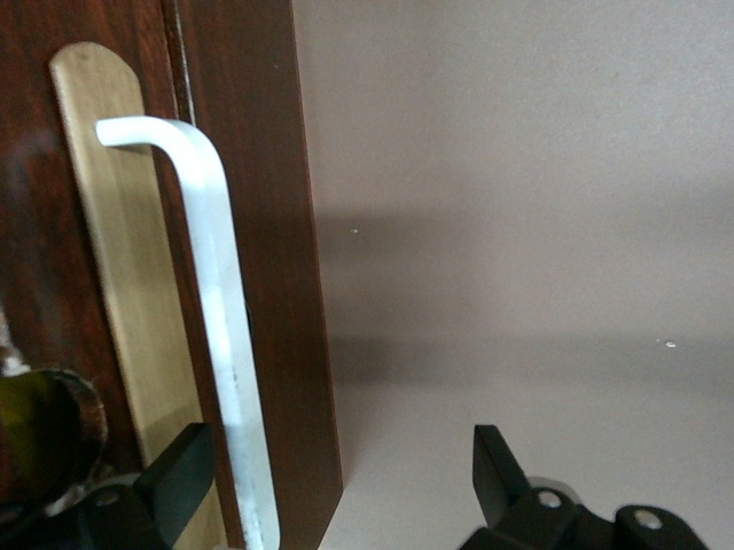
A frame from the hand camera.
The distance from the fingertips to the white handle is 113 mm.
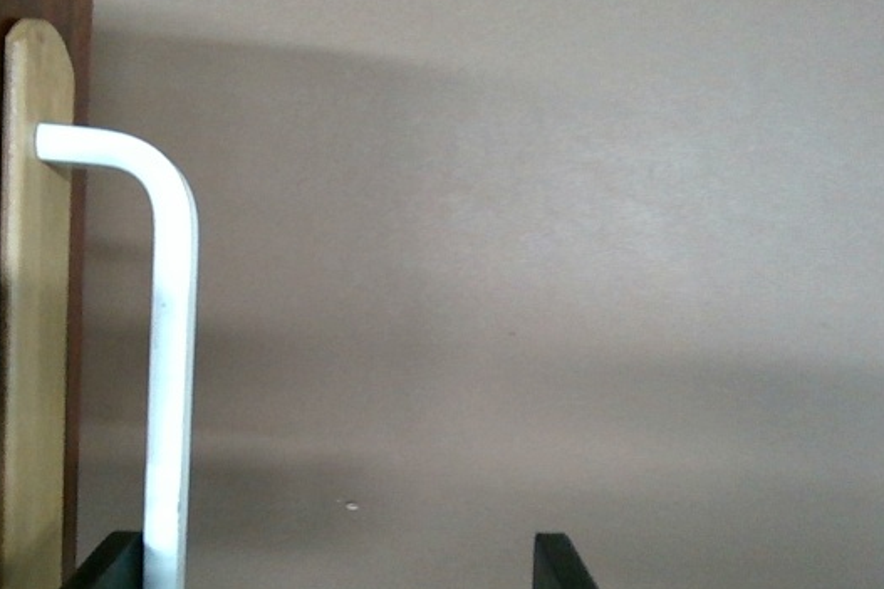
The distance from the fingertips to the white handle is 118 mm.
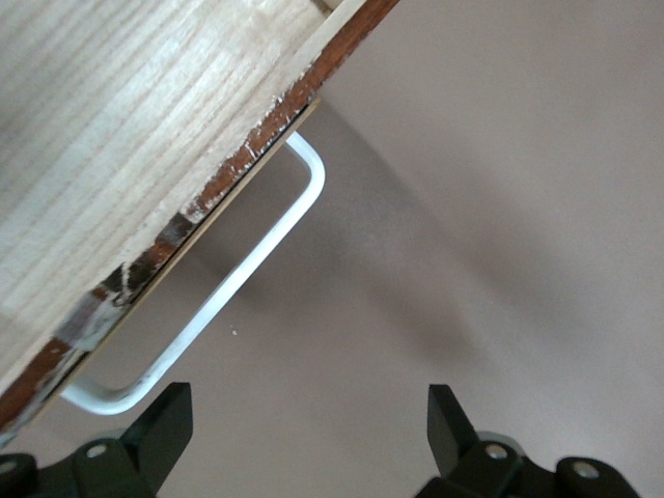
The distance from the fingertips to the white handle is 106 mm.
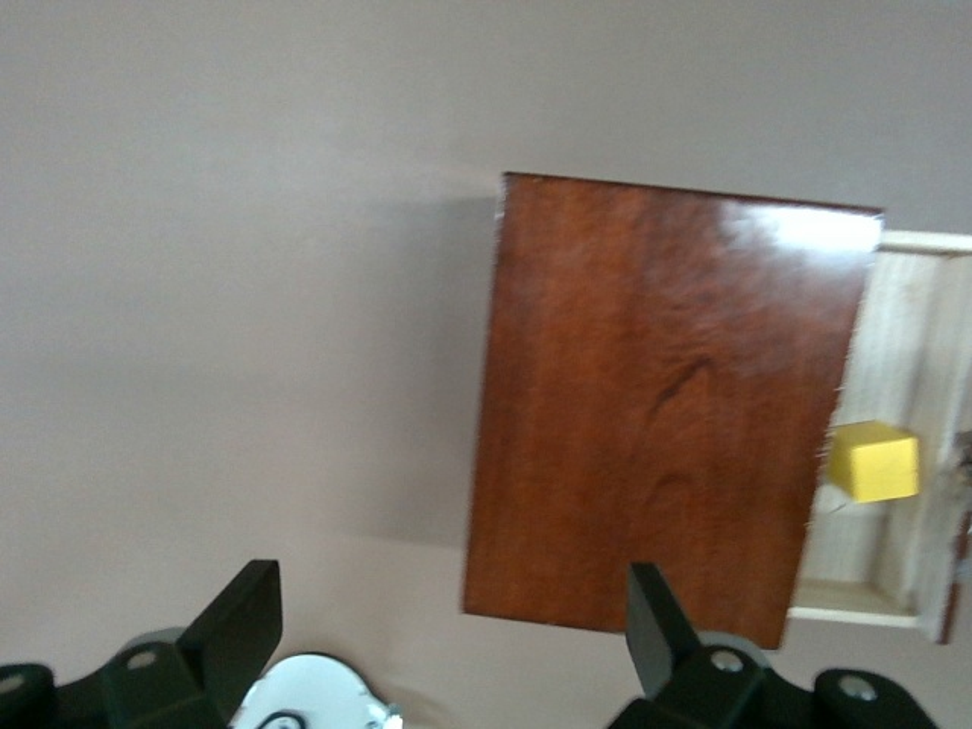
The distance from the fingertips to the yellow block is 435 mm.
